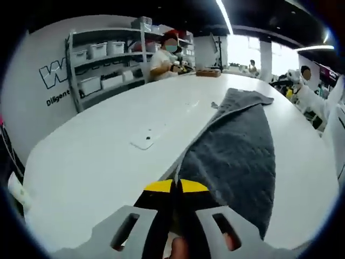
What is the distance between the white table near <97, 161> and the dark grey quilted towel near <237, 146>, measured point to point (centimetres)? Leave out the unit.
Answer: 28.5
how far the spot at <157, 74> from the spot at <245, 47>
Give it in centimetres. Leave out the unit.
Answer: 548.7
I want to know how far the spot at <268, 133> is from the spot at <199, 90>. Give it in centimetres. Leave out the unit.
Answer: 47.0
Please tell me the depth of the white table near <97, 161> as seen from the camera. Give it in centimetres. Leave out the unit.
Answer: 19.6
